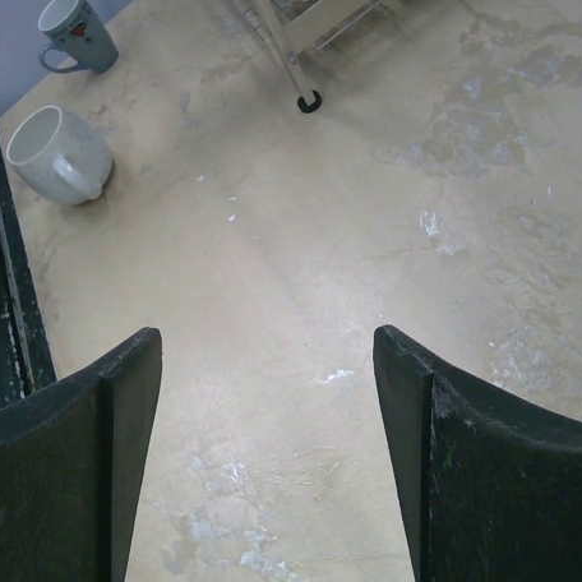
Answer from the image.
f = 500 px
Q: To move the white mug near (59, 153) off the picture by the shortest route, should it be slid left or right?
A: left
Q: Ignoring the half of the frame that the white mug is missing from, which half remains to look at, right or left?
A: left
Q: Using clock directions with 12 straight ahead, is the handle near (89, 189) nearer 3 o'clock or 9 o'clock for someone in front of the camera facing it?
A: 3 o'clock
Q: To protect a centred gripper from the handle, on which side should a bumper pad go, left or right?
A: left
